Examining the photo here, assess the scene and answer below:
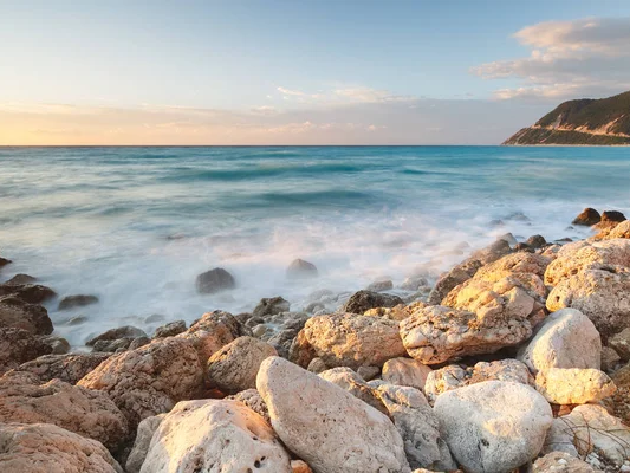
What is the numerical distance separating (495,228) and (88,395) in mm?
14151

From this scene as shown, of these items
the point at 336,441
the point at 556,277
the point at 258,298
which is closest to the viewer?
the point at 336,441

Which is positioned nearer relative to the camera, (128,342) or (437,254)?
(128,342)

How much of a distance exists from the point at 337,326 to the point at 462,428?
2.06 m

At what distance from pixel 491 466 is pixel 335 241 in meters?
11.1

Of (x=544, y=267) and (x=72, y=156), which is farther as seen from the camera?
(x=72, y=156)

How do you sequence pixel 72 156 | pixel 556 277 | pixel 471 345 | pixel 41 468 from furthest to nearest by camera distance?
1. pixel 72 156
2. pixel 556 277
3. pixel 471 345
4. pixel 41 468

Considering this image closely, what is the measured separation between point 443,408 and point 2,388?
309 cm

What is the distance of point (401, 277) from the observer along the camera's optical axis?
9.70 metres

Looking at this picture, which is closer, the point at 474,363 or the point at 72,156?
the point at 474,363

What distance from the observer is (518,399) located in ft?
9.08

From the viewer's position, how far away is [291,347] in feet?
17.0

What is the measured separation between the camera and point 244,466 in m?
2.15

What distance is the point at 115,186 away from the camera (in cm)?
2898

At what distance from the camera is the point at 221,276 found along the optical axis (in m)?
9.73

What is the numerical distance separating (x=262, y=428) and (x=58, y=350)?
5.77 meters

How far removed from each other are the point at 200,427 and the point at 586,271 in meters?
4.04

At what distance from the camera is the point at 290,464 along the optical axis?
2347 mm

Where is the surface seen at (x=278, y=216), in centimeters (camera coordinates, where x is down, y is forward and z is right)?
(-86, 1864, -159)

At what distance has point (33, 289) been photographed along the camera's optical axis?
8.81 m

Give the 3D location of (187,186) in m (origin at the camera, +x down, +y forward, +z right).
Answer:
(-3.48, 29.63, -8.80)

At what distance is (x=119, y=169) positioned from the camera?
4227 centimetres

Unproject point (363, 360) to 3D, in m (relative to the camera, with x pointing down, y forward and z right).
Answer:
(1.28, 4.35, 0.50)
